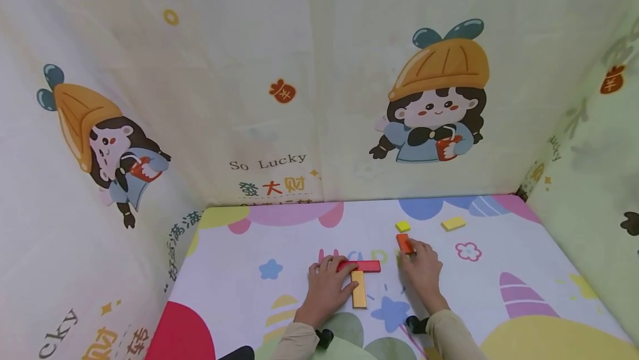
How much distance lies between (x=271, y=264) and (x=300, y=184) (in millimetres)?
266

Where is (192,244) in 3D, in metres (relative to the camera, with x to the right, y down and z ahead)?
(-0.369, 0.210, 0.755)

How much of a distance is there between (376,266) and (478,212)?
36.4 cm

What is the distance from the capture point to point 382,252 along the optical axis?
0.69 meters

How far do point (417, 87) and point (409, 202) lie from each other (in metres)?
0.39

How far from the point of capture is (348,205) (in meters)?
0.81

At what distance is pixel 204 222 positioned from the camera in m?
0.80

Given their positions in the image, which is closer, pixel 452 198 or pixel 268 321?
pixel 268 321

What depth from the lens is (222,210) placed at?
2.788 feet

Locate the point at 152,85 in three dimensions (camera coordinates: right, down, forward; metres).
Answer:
(-0.355, -0.222, 0.541)

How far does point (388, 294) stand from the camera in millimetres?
612

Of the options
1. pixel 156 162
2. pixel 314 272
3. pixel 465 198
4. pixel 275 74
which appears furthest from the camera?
pixel 465 198

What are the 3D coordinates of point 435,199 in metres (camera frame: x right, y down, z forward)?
(0.366, 0.068, 0.821)

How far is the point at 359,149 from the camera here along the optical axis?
2.289 ft

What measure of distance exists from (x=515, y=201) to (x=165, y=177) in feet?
3.41

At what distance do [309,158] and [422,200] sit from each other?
0.39 m

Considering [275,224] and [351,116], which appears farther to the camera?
[275,224]

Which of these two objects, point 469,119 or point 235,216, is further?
point 235,216

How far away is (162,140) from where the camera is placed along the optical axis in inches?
26.00

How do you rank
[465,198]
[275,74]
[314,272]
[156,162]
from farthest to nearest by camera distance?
[465,198], [156,162], [314,272], [275,74]

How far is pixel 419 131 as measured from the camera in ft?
2.15

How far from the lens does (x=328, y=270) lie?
60.1 cm

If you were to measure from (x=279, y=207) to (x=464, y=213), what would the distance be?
559 millimetres
